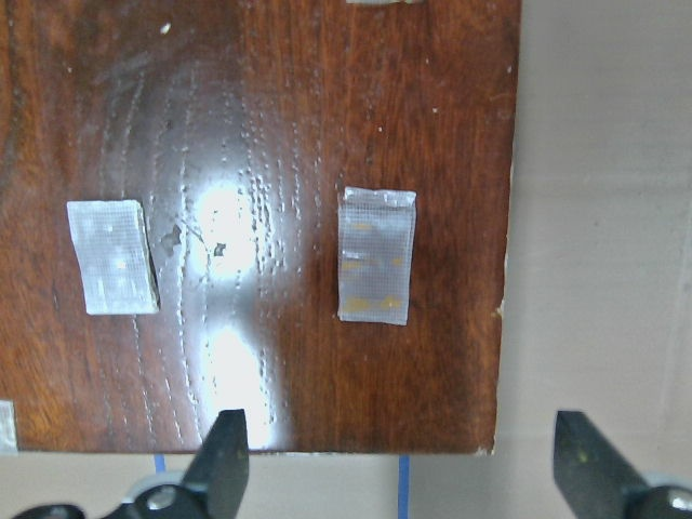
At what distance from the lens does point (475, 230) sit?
0.215 m

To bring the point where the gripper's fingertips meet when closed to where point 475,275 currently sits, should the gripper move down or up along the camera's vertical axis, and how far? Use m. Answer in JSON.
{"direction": "up", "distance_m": 0.031}

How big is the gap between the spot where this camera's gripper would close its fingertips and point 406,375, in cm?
7.5

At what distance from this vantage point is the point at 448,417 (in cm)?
23.7

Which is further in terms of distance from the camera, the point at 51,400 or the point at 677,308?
the point at 677,308

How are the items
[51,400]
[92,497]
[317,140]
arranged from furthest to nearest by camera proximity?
1. [92,497]
2. [51,400]
3. [317,140]

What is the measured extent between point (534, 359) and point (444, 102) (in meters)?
0.320

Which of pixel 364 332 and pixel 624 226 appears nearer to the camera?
pixel 364 332

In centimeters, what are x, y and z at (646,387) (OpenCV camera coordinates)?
(26.6, 11.8, 46.0)

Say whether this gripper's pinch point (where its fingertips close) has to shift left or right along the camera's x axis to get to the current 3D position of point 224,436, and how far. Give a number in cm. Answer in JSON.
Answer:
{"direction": "left", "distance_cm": 4.3}

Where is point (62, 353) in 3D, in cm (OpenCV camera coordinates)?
(-13.5, 4.4, 23.3)

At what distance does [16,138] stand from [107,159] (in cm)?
3.9

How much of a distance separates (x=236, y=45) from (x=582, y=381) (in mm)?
412

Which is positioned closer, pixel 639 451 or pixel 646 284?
pixel 646 284

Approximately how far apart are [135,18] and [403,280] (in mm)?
151

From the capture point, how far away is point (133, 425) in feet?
0.794

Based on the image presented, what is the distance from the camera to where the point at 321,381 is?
0.766ft

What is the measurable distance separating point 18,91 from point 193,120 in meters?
0.072

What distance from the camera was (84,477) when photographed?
470 mm

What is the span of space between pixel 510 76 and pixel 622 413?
39.1 cm

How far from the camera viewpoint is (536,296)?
0.439 m

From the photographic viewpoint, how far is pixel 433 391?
9.20 inches

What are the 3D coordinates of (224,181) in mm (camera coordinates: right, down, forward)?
(-55, -32, 213)

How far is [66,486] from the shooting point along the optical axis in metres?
0.473

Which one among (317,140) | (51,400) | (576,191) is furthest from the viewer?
(576,191)

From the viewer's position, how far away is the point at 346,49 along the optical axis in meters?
0.199

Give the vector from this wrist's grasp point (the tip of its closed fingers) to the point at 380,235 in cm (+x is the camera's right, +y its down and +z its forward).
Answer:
(-0.1, -4.8, 5.6)
